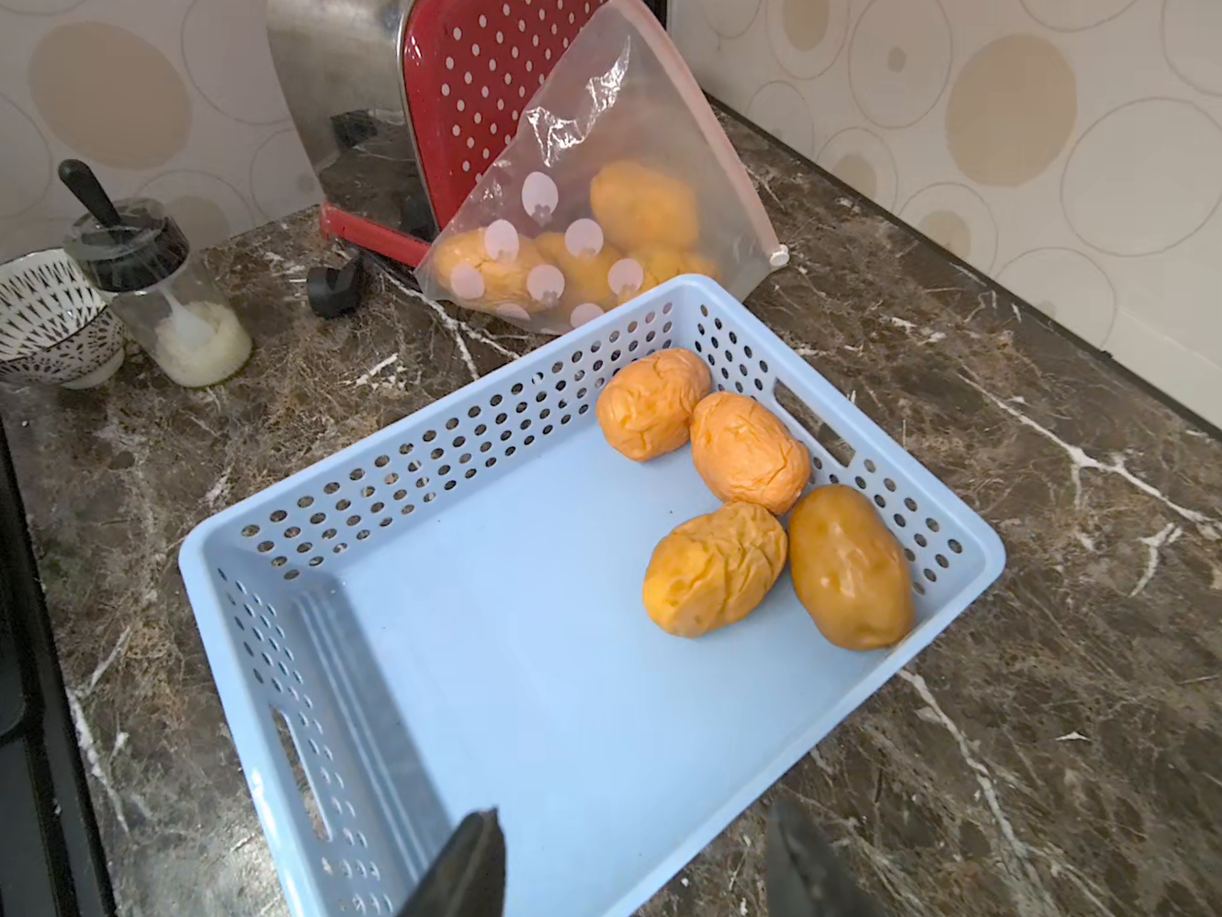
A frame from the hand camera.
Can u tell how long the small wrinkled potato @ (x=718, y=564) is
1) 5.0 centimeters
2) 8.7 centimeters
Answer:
2)
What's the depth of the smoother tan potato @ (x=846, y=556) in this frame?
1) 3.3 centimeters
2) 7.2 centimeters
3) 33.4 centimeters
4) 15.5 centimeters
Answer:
3)
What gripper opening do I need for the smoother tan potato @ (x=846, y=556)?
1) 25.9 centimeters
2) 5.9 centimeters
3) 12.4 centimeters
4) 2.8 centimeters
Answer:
2)
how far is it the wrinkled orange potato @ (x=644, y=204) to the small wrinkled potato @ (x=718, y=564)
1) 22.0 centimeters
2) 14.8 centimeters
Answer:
1)
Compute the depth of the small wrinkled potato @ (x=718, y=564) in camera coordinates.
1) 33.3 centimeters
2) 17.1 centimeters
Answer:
1)
